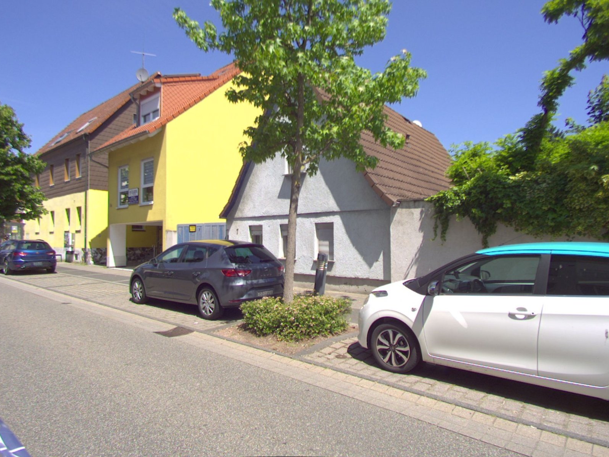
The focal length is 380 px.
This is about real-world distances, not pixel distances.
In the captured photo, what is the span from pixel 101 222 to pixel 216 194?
8.32 m

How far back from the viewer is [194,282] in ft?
23.4

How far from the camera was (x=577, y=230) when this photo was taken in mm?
6665

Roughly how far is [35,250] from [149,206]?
4.82 metres

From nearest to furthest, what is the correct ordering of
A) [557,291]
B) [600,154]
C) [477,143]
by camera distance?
[557,291], [600,154], [477,143]

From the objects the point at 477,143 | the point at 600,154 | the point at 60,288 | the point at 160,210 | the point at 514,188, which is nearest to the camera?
the point at 600,154

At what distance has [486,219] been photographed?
7.79m

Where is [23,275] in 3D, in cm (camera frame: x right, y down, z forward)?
(-1153, 186, 1508)

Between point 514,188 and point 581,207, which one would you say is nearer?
point 581,207

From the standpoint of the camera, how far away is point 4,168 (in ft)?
57.1

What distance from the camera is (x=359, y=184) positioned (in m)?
9.82

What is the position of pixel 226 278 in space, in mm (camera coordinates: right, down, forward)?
(-1406, 874, 6750)

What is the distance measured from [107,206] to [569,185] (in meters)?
18.7

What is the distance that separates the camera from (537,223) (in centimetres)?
700

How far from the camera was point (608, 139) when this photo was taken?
7465mm

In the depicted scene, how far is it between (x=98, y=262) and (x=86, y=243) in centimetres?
121

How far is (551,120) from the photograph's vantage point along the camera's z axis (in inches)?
302

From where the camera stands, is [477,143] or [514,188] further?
[477,143]

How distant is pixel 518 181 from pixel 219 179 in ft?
42.1

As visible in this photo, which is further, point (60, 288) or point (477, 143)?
point (60, 288)

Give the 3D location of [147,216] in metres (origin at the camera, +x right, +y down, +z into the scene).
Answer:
(-6.80, -0.51, 16.11)

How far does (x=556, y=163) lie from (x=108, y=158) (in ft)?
69.6

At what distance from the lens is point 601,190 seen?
6275 millimetres
